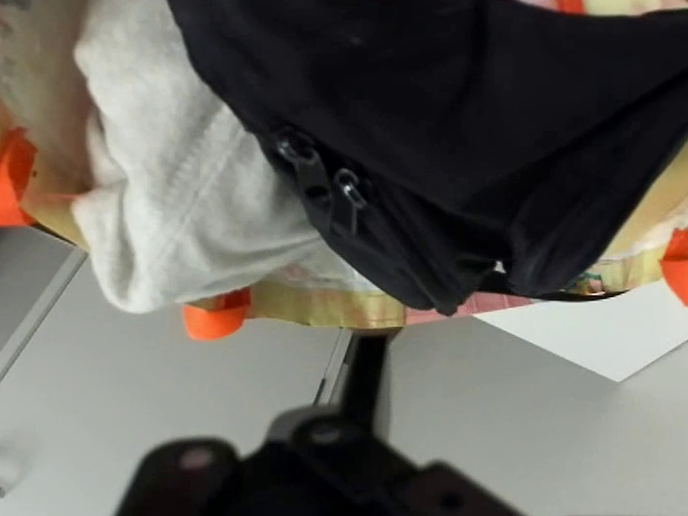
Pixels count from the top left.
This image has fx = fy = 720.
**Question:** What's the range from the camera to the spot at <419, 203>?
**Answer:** ~240 millimeters

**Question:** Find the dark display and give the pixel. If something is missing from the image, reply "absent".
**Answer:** absent

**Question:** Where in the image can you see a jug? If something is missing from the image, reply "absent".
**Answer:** absent

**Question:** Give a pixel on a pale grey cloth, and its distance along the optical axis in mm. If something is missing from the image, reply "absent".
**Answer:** <181, 152>, 279 millimeters

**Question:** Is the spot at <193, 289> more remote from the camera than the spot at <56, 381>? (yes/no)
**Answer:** No

